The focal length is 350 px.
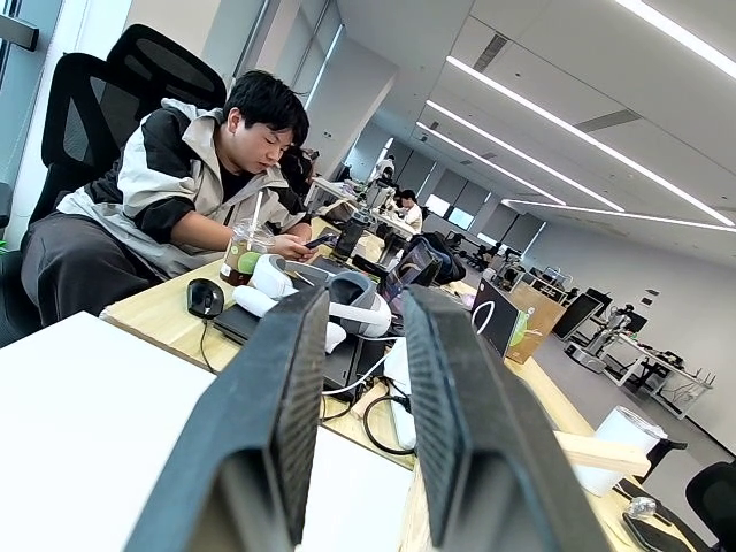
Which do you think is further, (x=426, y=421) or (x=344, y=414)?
(x=344, y=414)

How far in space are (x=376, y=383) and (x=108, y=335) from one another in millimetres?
451

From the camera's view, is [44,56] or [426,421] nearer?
[426,421]

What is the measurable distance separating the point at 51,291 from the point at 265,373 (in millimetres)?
870

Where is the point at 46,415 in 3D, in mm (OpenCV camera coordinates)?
(-318, 131, 346)

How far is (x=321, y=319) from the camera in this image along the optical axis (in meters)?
0.09

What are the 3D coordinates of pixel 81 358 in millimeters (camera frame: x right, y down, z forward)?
(-350, 91, 430)

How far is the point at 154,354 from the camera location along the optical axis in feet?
1.62

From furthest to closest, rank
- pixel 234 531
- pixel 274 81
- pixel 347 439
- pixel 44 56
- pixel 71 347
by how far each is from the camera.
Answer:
pixel 44 56 → pixel 274 81 → pixel 347 439 → pixel 71 347 → pixel 234 531

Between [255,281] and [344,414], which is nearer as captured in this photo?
[344,414]

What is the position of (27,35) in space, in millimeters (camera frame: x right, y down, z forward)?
(-1155, -850, 1134)

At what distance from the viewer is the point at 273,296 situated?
66.7 centimetres

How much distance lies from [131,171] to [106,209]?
13.0 centimetres

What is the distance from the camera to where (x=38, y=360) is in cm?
39.7

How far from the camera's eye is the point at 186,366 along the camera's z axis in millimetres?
504

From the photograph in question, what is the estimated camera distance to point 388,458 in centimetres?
53.1

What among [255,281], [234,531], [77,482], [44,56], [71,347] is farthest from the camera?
[44,56]

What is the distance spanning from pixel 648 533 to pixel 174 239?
4.024ft

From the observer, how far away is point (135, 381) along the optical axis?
1.436 ft

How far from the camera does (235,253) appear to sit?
2.626 ft

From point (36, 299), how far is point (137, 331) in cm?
35.6

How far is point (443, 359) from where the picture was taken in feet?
0.20

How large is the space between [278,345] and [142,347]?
0.53m
